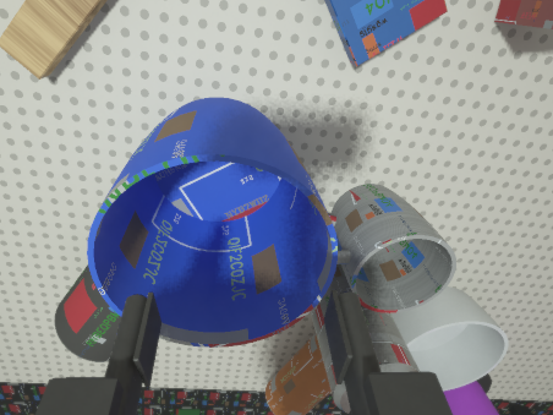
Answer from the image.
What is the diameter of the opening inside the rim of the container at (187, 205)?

5 inches

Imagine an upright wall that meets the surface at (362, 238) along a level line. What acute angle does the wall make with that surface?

1°

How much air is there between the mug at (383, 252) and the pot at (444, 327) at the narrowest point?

3 inches

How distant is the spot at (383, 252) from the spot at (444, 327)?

4 inches

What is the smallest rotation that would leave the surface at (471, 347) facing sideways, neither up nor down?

6°

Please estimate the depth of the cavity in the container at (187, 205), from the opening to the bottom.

5 inches

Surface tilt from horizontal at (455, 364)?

85°

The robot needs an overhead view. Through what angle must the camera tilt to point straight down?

33°

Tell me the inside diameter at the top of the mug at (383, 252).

3 inches

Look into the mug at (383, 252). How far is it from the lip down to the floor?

3 inches

